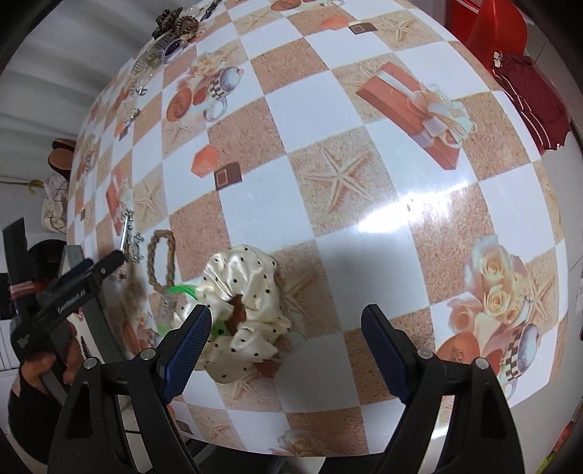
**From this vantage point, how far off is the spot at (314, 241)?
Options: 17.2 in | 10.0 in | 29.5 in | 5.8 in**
5.8 in

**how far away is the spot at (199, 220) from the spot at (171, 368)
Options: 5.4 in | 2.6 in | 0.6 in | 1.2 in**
5.4 in

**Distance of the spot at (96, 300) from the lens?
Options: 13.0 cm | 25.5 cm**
25.5 cm

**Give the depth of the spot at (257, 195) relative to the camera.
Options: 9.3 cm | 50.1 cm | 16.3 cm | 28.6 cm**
16.3 cm

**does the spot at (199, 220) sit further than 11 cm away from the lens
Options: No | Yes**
Yes

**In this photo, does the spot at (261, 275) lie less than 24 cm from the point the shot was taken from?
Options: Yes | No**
Yes

